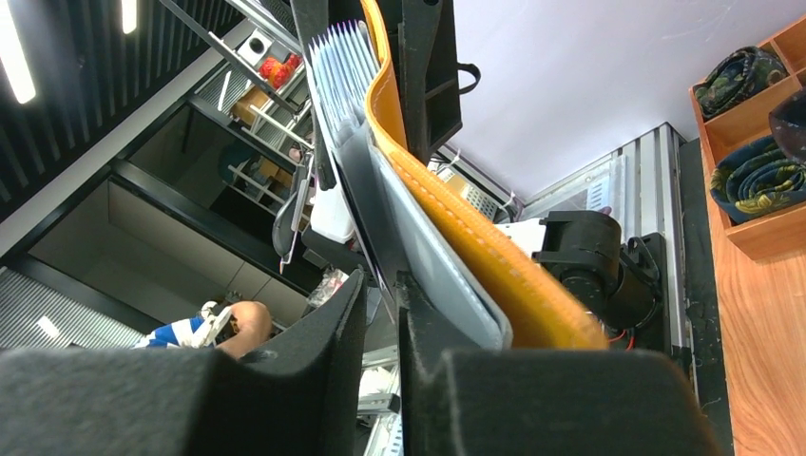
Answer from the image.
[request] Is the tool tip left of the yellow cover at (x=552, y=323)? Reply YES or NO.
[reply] YES
